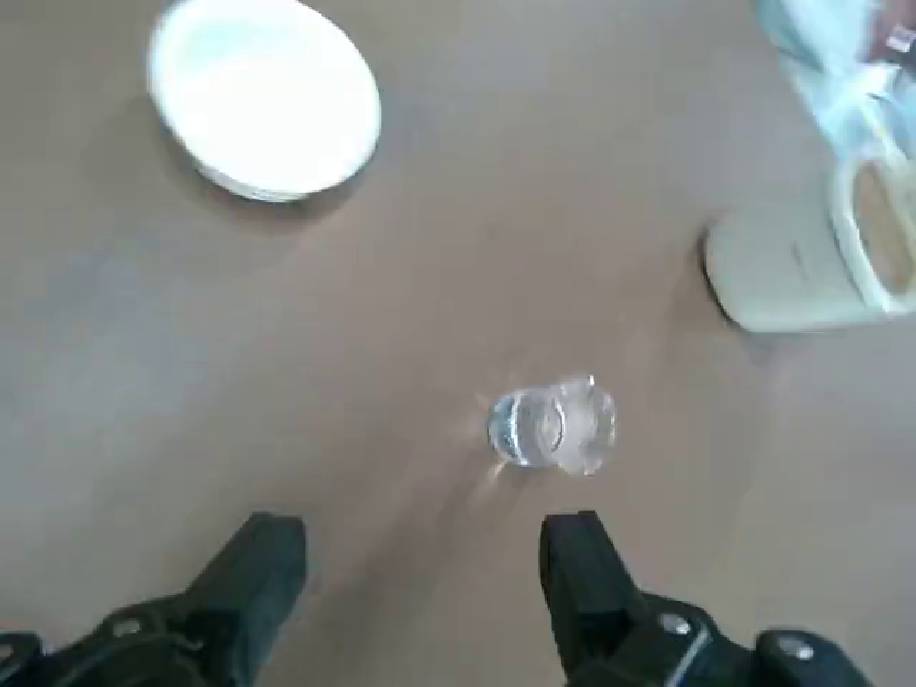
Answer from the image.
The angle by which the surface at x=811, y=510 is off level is 0 degrees.
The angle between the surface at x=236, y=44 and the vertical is 17 degrees.
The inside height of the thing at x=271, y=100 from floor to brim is 3.9 centimeters.
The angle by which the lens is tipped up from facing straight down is 29 degrees.
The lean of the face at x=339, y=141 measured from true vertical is 48 degrees.
